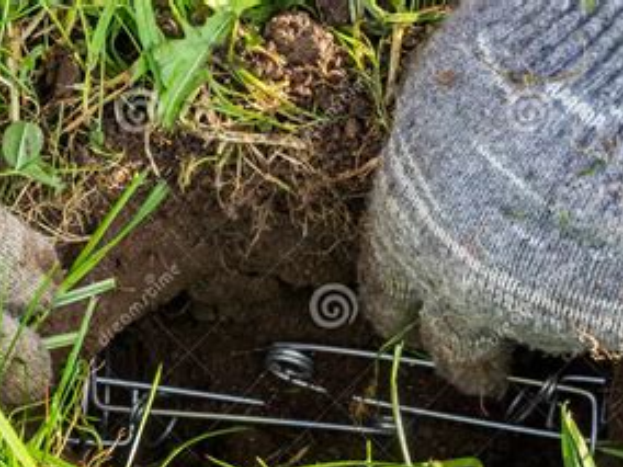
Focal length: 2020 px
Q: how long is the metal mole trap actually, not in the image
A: 170 mm
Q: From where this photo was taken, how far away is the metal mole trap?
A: 663 mm
